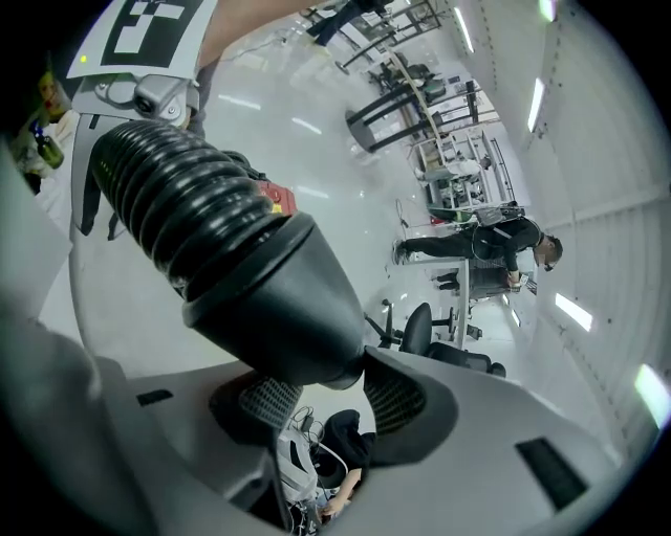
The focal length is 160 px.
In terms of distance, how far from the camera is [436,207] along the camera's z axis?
3.239 meters

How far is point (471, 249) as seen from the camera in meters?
1.220

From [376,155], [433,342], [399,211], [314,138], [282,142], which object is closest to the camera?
[282,142]

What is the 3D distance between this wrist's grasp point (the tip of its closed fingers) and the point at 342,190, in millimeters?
1266

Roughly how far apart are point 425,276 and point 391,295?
1400mm

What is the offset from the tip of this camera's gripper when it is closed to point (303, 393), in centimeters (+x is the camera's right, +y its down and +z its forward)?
(-18.2, 68.8, 72.5)

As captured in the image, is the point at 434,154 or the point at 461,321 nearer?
the point at 461,321

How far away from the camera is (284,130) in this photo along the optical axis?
80.3 centimetres

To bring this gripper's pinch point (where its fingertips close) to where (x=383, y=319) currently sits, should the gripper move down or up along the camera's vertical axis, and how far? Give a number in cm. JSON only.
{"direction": "down", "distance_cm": 40.8}

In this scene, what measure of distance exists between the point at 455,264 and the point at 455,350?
71.9cm

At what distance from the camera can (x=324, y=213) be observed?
1017 millimetres

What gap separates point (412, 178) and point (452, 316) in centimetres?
272.6

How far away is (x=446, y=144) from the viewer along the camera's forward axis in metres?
2.814

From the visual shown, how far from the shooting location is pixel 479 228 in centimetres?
111.4

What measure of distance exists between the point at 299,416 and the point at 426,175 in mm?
4670

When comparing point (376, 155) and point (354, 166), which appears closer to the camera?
point (354, 166)

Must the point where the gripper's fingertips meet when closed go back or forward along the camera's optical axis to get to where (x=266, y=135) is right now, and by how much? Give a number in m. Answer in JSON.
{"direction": "forward", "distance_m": 0.619}

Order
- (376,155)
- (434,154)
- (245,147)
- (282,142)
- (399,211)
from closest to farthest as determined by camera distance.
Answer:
(245,147)
(282,142)
(376,155)
(399,211)
(434,154)

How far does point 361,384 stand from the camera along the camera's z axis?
1.226 meters

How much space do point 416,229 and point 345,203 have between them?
5.851 ft

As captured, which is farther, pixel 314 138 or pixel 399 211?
pixel 399 211

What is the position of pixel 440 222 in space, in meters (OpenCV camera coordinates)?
(2.596, -1.244, 3.330)

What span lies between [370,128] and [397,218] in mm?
1282

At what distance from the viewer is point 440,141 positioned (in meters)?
2.864

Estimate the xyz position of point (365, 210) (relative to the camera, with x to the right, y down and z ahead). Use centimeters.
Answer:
(28.1, -56.6, 135.8)

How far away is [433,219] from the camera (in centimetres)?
335.0

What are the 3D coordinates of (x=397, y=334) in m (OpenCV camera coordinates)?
(0.513, 0.493, 1.179)
